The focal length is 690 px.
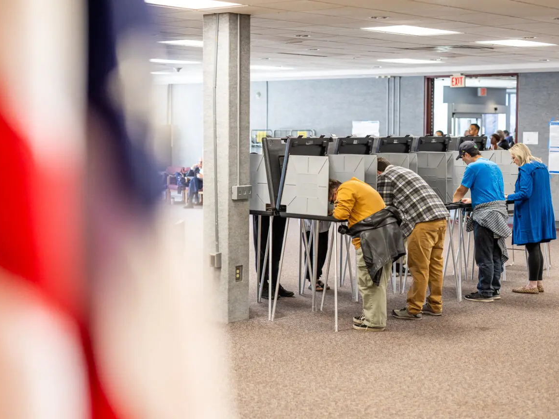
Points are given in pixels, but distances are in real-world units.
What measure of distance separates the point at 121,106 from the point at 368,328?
16.5 ft

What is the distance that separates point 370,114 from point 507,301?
777 centimetres

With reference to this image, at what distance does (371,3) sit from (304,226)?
7.00 ft

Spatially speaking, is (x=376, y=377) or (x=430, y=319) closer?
(x=376, y=377)

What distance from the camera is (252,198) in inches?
230

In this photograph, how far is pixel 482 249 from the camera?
640 cm

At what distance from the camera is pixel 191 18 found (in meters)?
5.87

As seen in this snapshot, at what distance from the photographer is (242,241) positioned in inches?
219

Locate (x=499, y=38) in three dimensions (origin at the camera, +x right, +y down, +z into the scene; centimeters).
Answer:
(241, -188, 762)

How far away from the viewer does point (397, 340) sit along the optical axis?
5.13 metres

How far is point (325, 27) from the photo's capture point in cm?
657

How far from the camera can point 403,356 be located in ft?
15.5

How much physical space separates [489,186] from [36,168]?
20.1 feet

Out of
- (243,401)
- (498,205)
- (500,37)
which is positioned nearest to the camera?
(243,401)

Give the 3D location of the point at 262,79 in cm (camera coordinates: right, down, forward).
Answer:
(-35, -273, 1462)

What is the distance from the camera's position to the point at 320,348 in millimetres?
4884

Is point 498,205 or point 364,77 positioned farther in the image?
point 364,77

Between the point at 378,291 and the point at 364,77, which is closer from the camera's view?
the point at 378,291

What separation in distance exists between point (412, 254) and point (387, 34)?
2701mm

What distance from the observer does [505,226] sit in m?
6.31

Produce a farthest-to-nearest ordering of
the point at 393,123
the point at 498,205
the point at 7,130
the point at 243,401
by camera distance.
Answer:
the point at 393,123 → the point at 498,205 → the point at 243,401 → the point at 7,130

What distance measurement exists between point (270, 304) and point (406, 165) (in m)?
1.92

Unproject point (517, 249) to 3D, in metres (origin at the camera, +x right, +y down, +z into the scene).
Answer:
(3.15, 0.52, 9.20)
